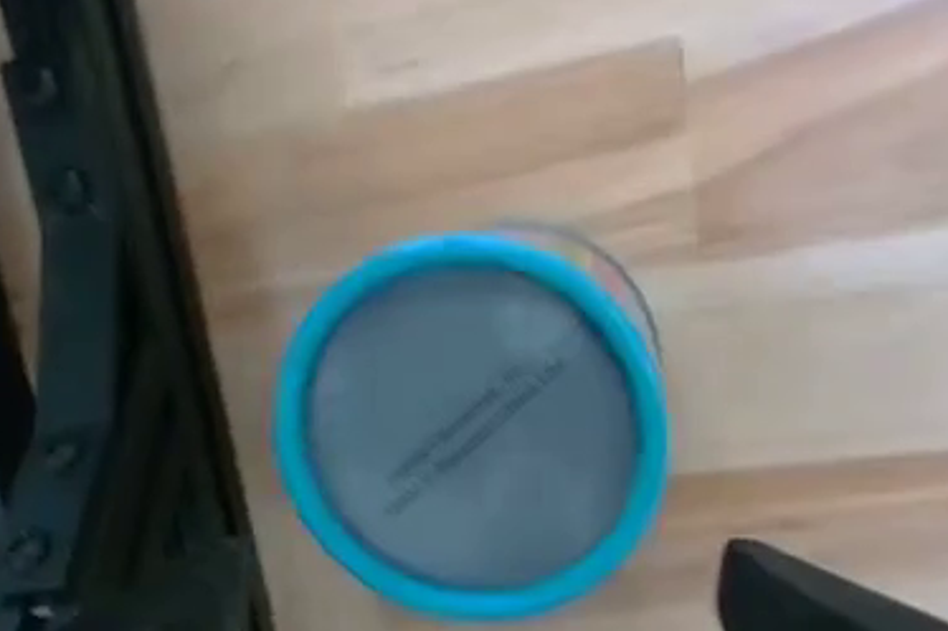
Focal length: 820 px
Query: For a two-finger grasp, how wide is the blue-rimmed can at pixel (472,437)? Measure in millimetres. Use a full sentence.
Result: Width-wise, the blue-rimmed can at pixel (472,437) comes in at 65 millimetres.
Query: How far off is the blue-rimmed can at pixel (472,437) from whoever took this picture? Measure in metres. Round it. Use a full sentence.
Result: The distance from the camera to the blue-rimmed can at pixel (472,437) is 0.13 metres.
